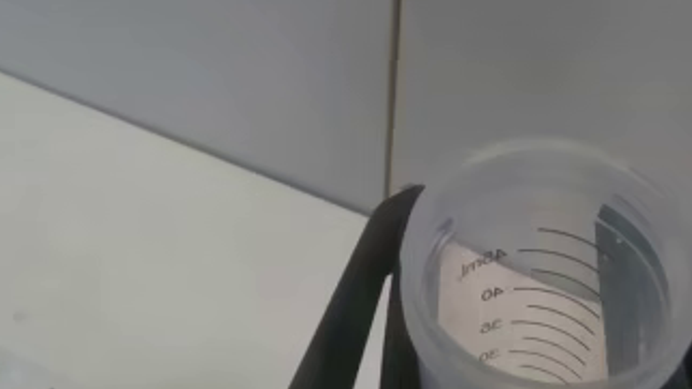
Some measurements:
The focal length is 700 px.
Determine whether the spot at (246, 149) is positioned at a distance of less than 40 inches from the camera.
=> yes
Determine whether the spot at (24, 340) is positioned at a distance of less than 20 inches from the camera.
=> yes
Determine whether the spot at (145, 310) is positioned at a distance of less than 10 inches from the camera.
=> no
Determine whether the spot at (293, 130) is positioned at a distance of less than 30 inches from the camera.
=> yes
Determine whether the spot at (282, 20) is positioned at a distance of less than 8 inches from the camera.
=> no
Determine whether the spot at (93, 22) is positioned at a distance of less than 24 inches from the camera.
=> yes
